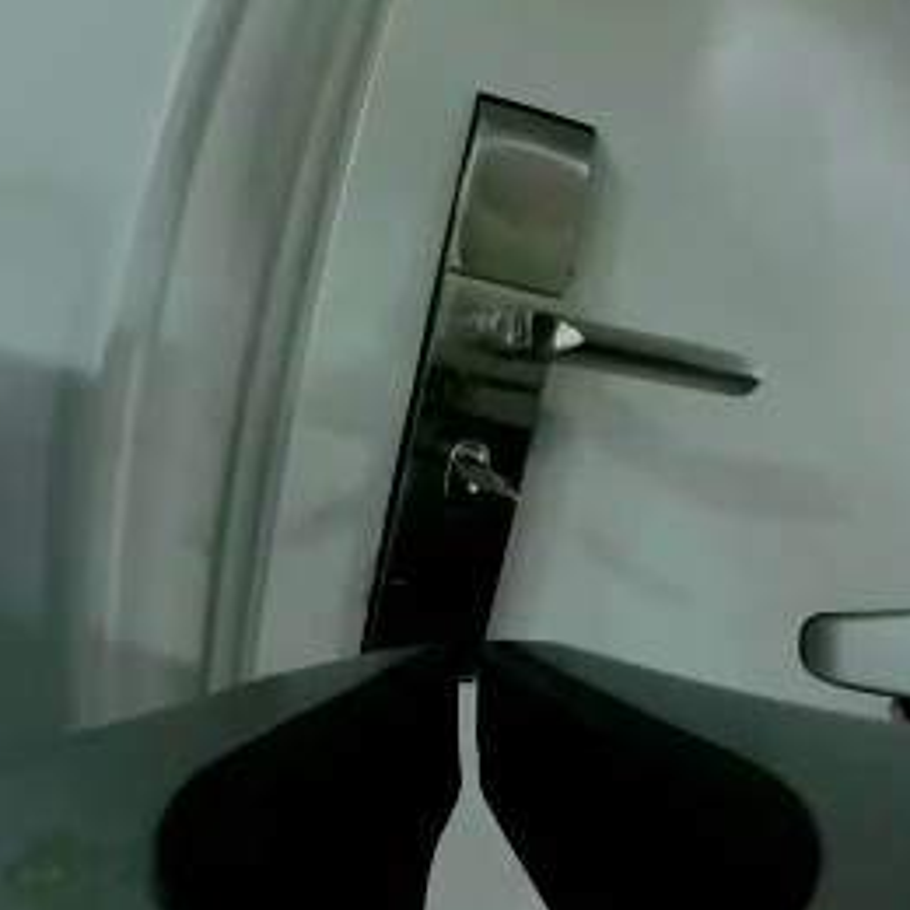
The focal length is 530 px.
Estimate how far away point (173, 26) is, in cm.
25.9
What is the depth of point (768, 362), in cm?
30.4
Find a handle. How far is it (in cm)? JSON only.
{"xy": [579, 341], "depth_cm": 21.6}
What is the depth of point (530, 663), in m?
0.09
